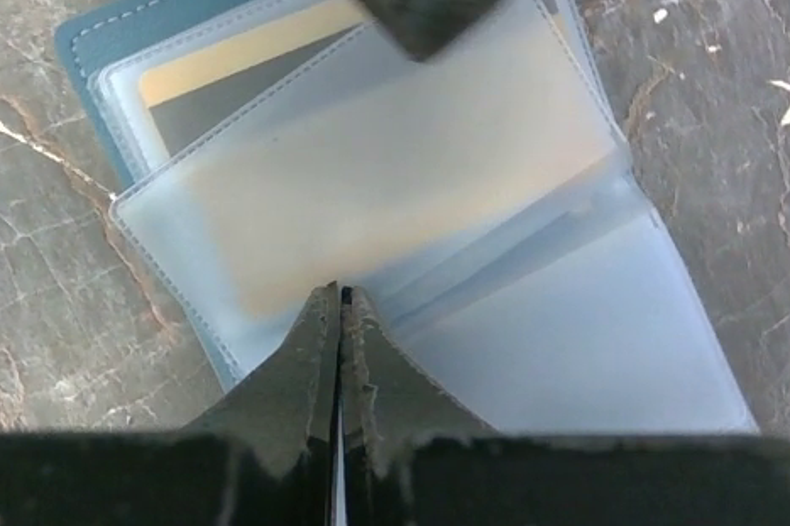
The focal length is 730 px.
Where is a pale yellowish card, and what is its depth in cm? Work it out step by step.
Pixel: (379, 183)
Edges: (214, 246), (575, 65)
Size in the image = sqrt((575 - 214)^2 + (246 - 65)^2) = 404 px
True size: about 8.9 cm
Distance from the camera = focal length * true size / size in the image = 730 * 8.9 / 404 = 16.1 cm
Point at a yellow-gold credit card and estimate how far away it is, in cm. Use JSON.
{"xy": [252, 65], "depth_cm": 15.3}
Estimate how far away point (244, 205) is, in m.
0.15
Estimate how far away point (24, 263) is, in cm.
15.1
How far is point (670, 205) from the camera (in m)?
0.17
